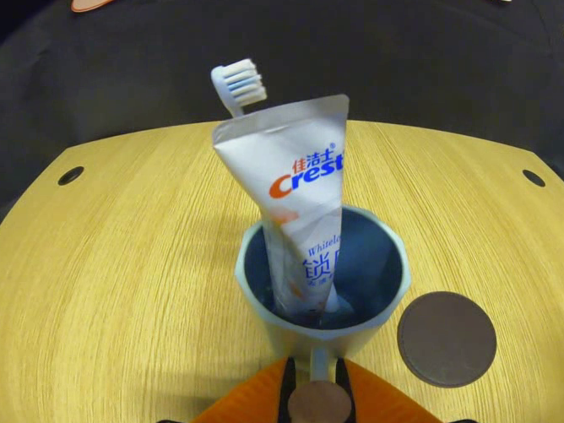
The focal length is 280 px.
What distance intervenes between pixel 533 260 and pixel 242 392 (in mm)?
351

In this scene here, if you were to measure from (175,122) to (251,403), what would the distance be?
52.6 centimetres

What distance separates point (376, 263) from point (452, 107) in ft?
1.540

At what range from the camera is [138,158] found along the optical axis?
0.404 meters

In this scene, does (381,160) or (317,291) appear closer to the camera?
(317,291)

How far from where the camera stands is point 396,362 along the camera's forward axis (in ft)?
0.517

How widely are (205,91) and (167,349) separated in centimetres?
44.4

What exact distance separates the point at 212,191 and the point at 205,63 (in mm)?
265

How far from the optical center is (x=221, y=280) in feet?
0.741

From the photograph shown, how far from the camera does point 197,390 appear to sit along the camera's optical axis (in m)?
0.150

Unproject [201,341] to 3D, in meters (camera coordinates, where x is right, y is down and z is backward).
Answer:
(-0.066, 0.112, -0.182)

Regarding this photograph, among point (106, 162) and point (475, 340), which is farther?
point (106, 162)

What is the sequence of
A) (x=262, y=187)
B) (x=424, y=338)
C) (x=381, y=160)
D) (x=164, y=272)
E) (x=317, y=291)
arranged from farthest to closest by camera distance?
(x=381, y=160) → (x=164, y=272) → (x=424, y=338) → (x=317, y=291) → (x=262, y=187)

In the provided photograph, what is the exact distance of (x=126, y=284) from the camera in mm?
223

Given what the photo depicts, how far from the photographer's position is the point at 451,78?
14.32 inches

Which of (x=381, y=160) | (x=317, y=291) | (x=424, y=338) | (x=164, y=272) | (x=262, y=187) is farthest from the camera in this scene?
(x=381, y=160)

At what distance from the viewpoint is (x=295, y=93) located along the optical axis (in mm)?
433

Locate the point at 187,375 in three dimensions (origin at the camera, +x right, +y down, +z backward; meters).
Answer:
(-0.077, 0.135, -0.159)

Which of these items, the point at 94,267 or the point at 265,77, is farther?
the point at 265,77

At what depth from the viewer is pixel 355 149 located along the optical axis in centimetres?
38.9

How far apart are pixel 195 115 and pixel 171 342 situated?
44.1 cm

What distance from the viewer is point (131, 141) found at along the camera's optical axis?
461mm

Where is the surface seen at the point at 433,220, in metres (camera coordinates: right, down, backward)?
(0.169, 0.007, -0.270)
